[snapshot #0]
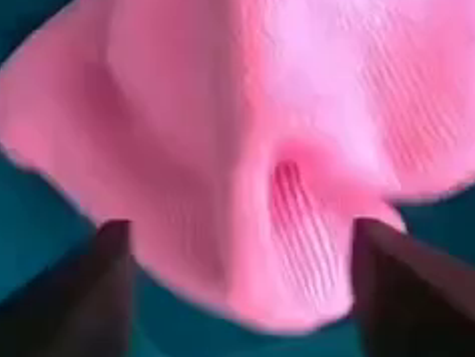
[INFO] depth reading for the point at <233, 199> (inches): 5.6
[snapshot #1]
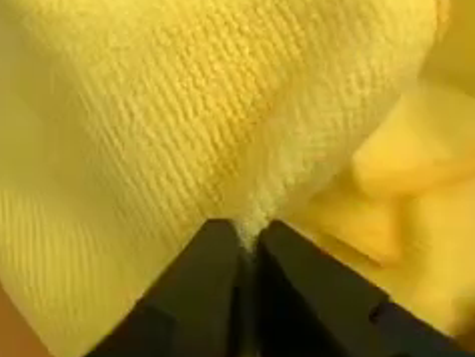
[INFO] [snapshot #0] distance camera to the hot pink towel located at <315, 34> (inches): 5.2
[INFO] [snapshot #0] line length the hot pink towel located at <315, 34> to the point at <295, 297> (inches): 2.5
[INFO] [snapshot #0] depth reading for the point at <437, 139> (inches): 5.8
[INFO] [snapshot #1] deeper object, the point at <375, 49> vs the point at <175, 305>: point at <375, 49>
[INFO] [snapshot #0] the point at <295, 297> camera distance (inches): 6.2
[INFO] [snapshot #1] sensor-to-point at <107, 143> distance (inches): 4.5
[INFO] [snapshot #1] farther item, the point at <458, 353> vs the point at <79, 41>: point at <79, 41>
